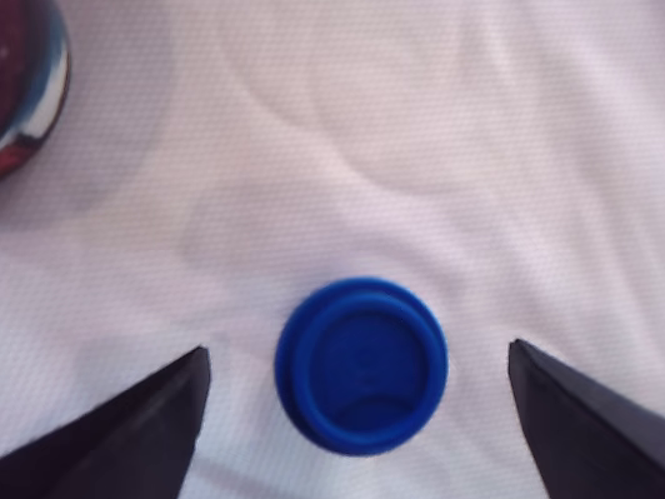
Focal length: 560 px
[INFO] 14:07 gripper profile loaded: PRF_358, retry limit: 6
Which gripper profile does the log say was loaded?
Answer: The log says profile PRF_358 was loaded.
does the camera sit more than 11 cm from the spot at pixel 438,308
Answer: yes
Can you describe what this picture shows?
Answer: A round blue cap-like object sits on pale, textured fabric between two dark gripper fingers, with part of a shiny dark red object at the top left.
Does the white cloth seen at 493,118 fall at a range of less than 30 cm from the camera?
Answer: yes
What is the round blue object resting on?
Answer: The round blue object is resting on a white cloth.
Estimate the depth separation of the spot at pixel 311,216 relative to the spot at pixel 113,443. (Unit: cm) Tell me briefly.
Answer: By about 7.9 cm.
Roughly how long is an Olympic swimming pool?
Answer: 50 metres
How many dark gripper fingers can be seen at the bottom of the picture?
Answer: Two fingers
